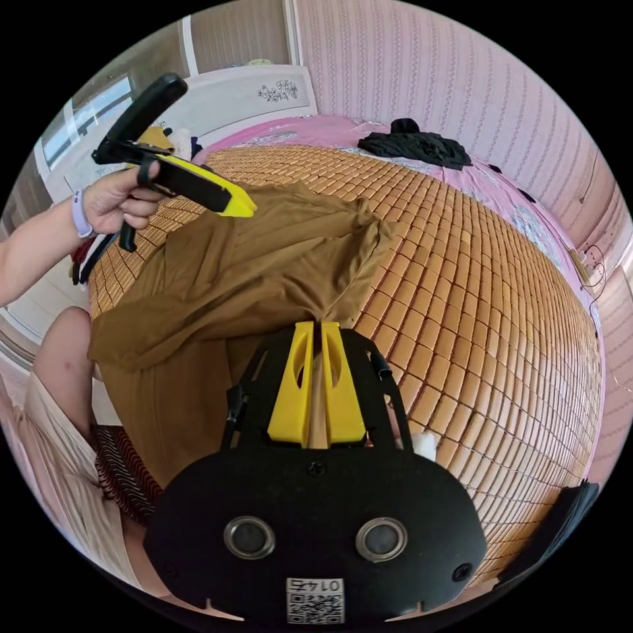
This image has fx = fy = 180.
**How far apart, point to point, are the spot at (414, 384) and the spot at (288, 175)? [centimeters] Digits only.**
44.5

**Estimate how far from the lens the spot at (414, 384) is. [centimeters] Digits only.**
15.4

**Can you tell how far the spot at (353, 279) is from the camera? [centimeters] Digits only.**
20.5

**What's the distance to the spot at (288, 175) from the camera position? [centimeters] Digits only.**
32.8

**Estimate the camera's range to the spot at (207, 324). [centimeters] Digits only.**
18.0

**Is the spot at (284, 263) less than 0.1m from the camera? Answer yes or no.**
No

